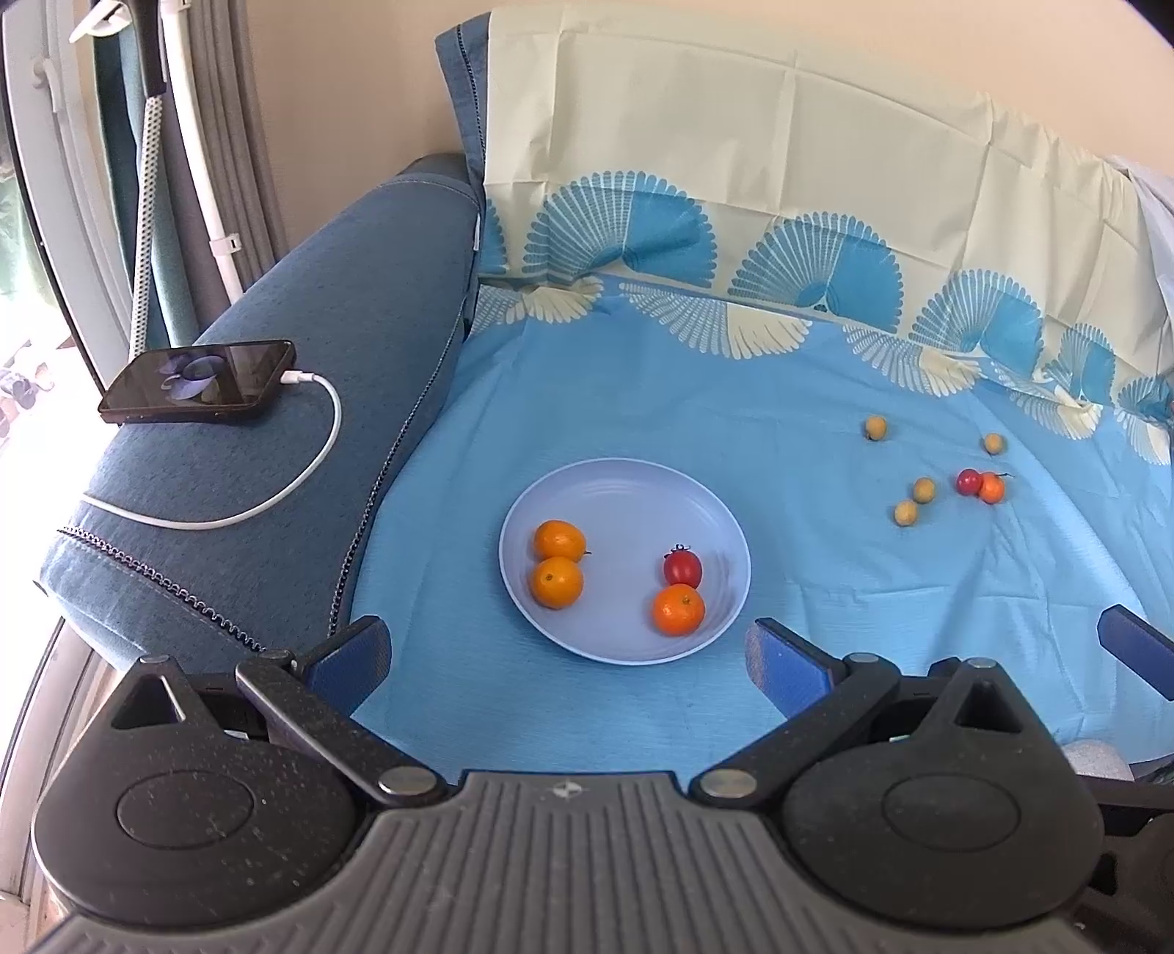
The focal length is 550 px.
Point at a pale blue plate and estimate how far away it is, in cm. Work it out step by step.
Location: (624, 500)
Endpoints: (499, 562), (750, 562)
Apparent size = 750 - 499 = 251 px
Actual size ≈ 19.3 cm
Distance = focal length × actual size / apparent size = 550 × 19.3 / 251 = 42.3 cm
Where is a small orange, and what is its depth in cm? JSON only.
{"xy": [993, 489], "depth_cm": 47.6}
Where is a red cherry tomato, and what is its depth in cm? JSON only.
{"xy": [683, 567], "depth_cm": 40.0}
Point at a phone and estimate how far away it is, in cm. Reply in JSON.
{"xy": [199, 382], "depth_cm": 30.3}
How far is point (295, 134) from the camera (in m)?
0.73
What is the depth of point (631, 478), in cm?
47.0
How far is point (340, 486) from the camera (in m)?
0.37
